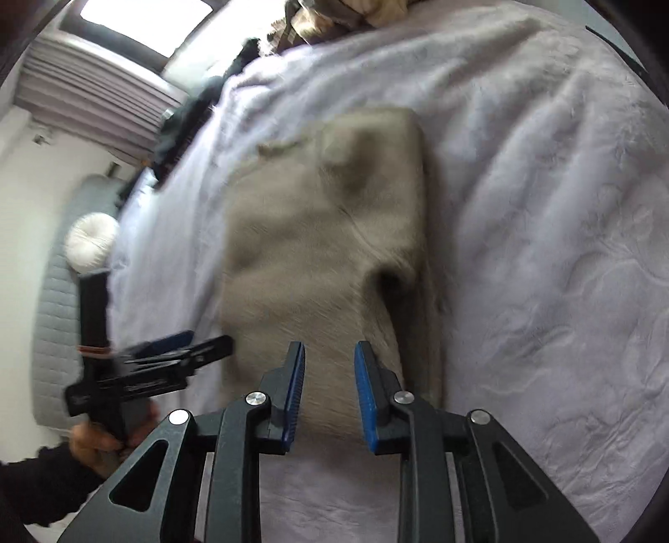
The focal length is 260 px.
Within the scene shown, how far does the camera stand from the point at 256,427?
0.068 metres

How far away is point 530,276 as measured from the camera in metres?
0.123

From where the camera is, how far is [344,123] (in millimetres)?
198

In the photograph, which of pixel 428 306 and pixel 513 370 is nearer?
pixel 513 370

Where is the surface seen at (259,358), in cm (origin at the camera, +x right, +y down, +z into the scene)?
(-5.7, 5.9, 20.0)

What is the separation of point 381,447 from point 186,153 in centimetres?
83.2

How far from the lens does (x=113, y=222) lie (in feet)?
3.421

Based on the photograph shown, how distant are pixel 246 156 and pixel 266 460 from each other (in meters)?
0.399

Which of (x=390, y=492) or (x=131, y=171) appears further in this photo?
(x=131, y=171)

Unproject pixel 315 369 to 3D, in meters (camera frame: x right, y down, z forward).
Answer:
(-0.010, 0.057, 0.170)

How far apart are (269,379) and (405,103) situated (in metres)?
0.263

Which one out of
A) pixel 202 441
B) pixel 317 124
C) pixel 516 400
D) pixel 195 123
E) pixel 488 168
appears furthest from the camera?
pixel 195 123

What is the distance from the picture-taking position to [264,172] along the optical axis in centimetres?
26.8

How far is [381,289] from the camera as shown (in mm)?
158

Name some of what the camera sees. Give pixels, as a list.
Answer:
- white round cushion (92,240)
- window (138,21)

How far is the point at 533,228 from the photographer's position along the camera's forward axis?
4.96 inches

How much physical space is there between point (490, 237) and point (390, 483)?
179mm

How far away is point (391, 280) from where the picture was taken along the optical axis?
15.7 cm
